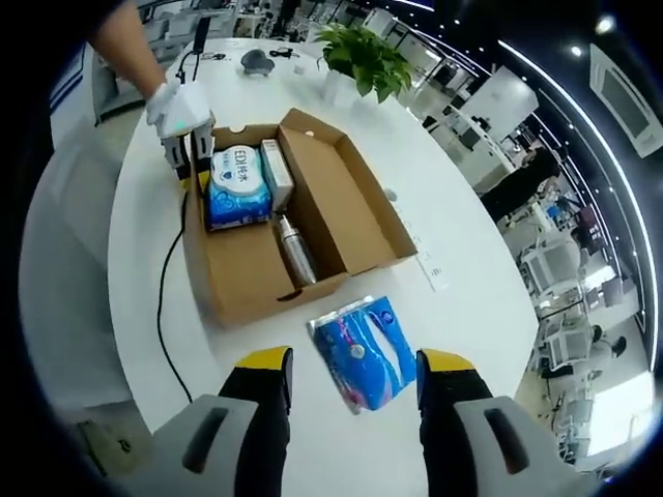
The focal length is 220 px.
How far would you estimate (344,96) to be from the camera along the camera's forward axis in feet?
2.002

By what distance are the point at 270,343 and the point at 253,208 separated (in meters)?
0.185

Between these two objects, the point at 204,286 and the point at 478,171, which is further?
the point at 478,171

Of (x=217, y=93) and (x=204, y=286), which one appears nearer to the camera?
(x=204, y=286)

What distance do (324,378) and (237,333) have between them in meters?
0.131

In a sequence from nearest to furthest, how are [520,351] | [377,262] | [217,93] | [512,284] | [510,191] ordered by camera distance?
[377,262] < [217,93] < [520,351] < [512,284] < [510,191]

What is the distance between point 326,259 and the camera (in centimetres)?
27.9

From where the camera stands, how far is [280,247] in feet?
1.054

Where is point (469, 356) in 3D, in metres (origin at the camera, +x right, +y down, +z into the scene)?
(0.271, 0.233, 0.399)

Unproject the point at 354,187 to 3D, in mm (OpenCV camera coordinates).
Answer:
(10, -122, 397)

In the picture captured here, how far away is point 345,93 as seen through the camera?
23.47 inches

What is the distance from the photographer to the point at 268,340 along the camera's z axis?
256 mm

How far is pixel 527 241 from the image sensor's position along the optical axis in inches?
76.55

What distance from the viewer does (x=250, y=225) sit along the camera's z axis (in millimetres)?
313

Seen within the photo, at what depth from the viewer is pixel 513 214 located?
7.224 feet

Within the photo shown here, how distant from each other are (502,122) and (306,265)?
5.755 meters

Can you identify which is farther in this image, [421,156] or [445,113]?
[445,113]

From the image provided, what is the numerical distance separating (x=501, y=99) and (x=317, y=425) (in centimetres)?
601.4

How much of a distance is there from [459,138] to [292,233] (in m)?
4.324

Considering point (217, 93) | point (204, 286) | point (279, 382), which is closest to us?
point (279, 382)

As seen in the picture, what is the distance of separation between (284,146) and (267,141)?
0.040 m

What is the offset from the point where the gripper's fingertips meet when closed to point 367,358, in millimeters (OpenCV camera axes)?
(10, 71, 112)

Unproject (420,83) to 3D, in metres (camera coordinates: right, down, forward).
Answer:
(1.775, -4.271, 4.048)

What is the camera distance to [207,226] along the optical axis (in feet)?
0.901

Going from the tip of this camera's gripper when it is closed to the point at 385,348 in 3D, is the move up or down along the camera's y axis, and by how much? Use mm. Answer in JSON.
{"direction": "down", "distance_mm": 65}

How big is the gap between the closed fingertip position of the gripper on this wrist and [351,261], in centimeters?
14.8

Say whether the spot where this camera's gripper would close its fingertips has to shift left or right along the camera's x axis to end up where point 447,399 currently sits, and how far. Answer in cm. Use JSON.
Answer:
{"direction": "right", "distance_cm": 2.4}
